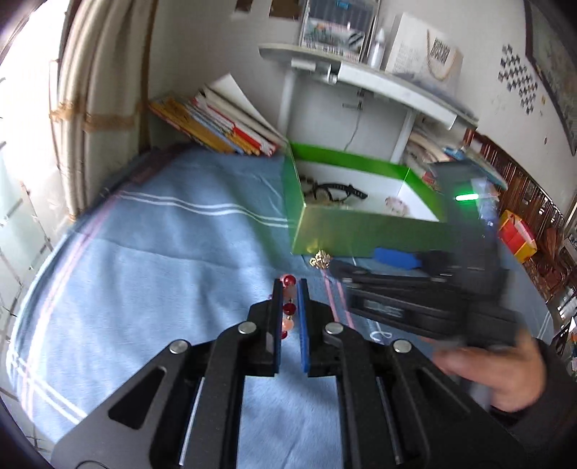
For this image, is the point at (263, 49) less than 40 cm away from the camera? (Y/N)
Y
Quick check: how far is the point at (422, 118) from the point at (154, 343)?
About 74.7 cm, straight-line.
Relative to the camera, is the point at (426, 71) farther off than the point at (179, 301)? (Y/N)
Y
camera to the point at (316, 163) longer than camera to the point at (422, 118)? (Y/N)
N
